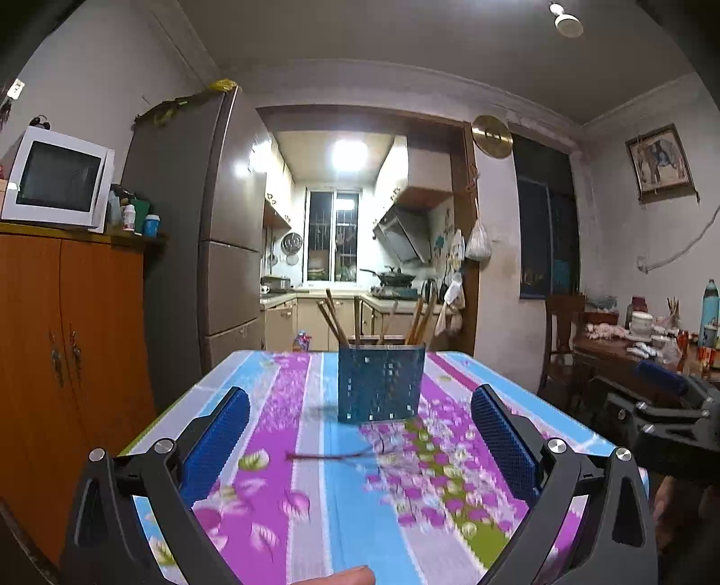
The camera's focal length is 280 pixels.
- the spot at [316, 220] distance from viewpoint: 3.78 m
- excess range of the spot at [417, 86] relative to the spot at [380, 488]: 1.21 m
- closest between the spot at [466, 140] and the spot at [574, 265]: the spot at [466, 140]
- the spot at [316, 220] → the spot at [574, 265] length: 3.26 m
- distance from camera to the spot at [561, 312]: 1.71 m
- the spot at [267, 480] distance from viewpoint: 0.28 m
